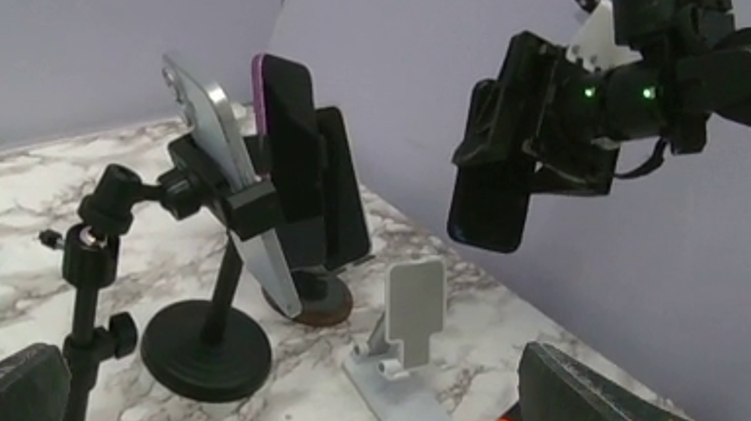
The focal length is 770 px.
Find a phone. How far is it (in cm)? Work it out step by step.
Location: (287, 127)
Edges: (275, 56), (314, 265)
Apparent size = sqrt((314 - 275)^2 + (265 - 56)^2) = 213 px
Real size ≈ 14.8 cm
Distance from the camera = focal length * real size / apparent size = 770 * 14.8 / 213 = 53.5 cm
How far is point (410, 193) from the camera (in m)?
0.987
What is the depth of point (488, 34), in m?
0.857
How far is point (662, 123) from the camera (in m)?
0.514
